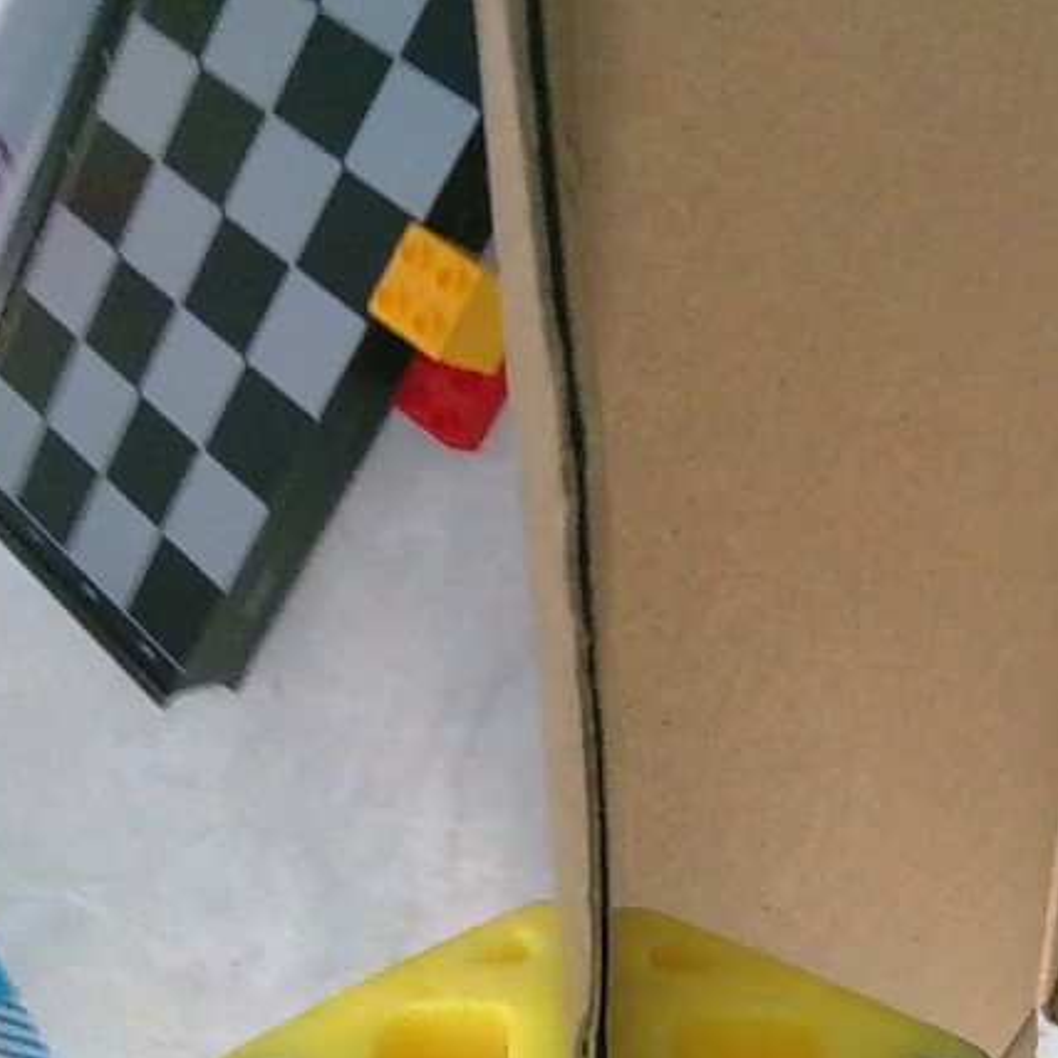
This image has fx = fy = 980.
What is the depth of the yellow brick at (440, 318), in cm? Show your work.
Actual size: about 3.3 cm
Edges: (423, 353), (472, 259)
Size in pixels = sqrt((472 - 423)^2 + (353 - 259)^2) = 106 px
Depth = focal length * actual size / size in pixels = 980 * 3.3 / 106 = 30.5 cm
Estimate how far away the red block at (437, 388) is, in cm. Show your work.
Actual size: about 3.6 cm
Edges: (406, 372), (494, 417)
Size in pixels = sqrt((494 - 406)^2 + (417 - 372)^2) = 99 px
Depth = focal length * actual size / size in pixels = 980 * 3.6 / 99 = 35.6 cm
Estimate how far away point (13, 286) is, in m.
0.41
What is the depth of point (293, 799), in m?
0.42
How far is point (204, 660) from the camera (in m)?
0.39
